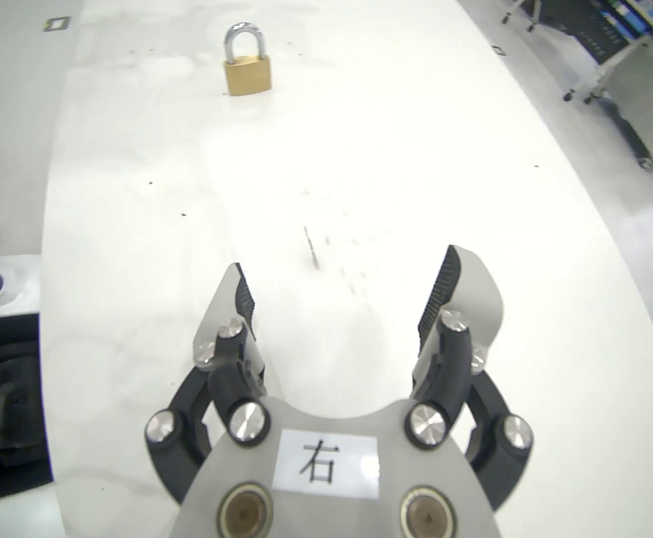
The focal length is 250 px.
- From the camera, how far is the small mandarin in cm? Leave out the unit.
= No small mandarin visible
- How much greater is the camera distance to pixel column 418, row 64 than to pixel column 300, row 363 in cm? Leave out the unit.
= 13.6
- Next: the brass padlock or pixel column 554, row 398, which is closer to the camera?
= pixel column 554, row 398
